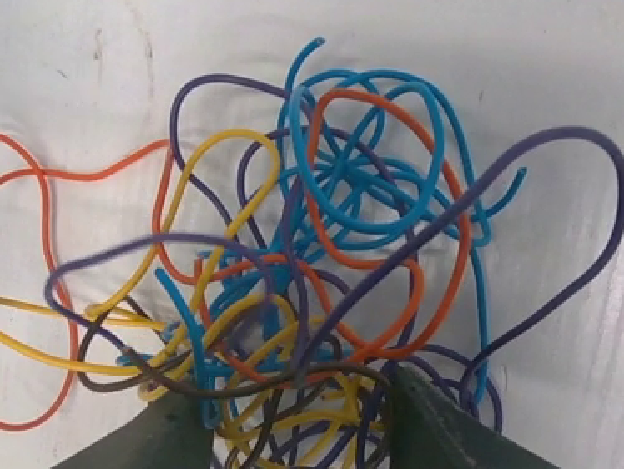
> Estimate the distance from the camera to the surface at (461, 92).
15.9 centimetres
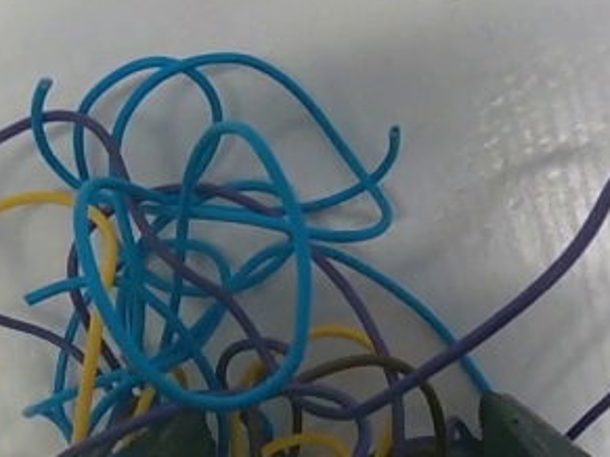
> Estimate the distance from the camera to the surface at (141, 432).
12.5 centimetres
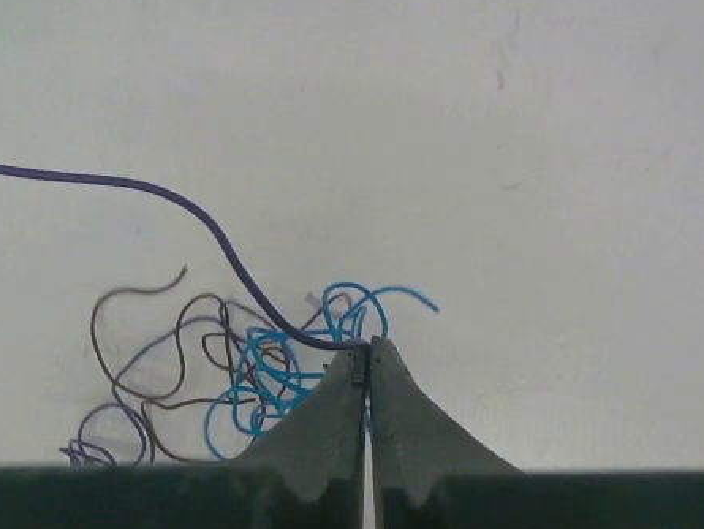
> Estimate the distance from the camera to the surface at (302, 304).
32.4 centimetres
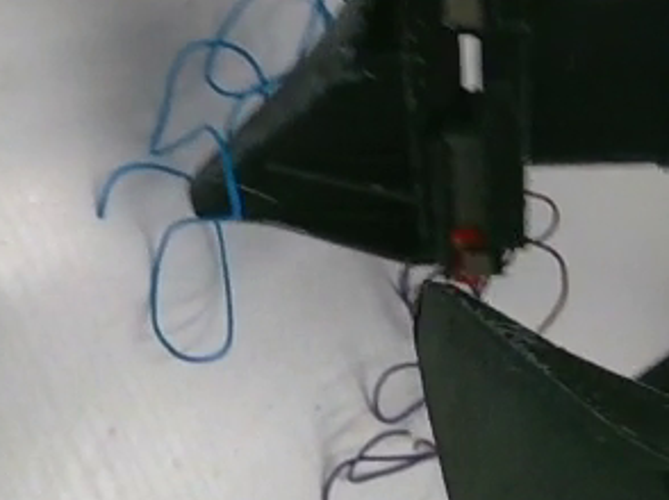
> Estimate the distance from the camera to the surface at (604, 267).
44.1 centimetres
